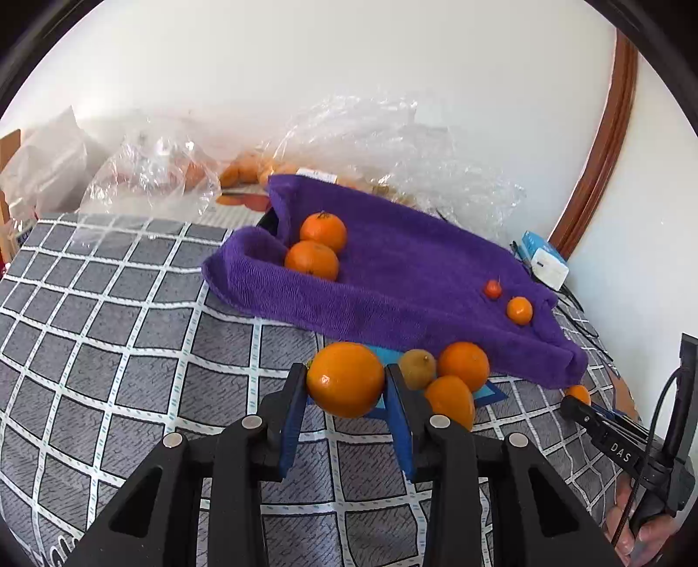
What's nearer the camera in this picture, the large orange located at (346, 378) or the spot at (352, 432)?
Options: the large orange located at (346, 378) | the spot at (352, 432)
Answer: the large orange located at (346, 378)
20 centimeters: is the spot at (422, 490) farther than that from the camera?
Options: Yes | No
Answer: No
